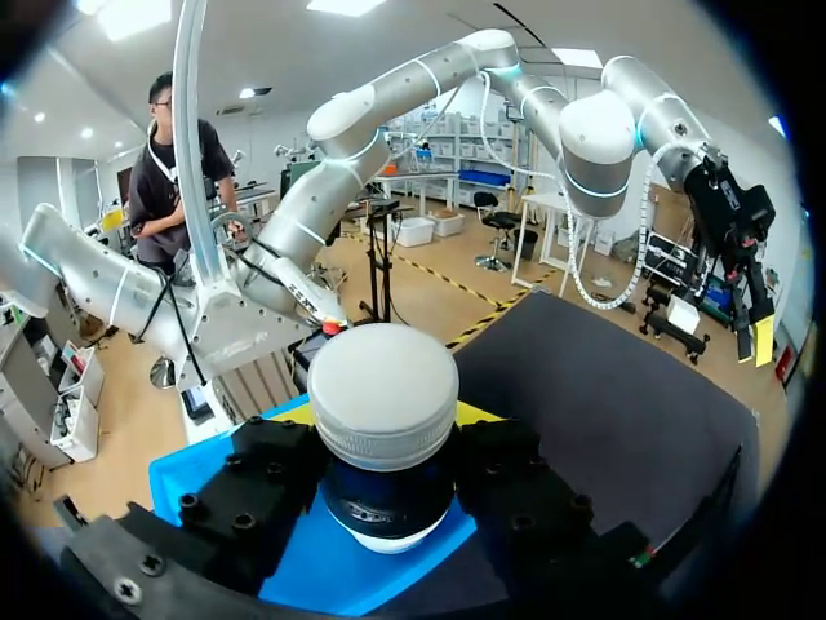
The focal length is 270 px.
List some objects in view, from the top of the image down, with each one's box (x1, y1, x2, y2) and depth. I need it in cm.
white storage bin: [461, 142, 475, 158], 398.0 cm
blue storage bin: [458, 169, 510, 186], 379.6 cm
white table: [374, 170, 458, 217], 261.7 cm
white storage bin: [427, 185, 447, 200], 456.5 cm
white table: [511, 192, 595, 297], 165.8 cm
black office chair: [474, 192, 519, 271], 220.0 cm
black tripod stand: [359, 200, 400, 324], 112.0 cm
white storage bin: [427, 213, 465, 238], 299.3 cm
white storage bin: [391, 217, 435, 247], 276.6 cm
white storage bin: [594, 231, 614, 256], 288.8 cm

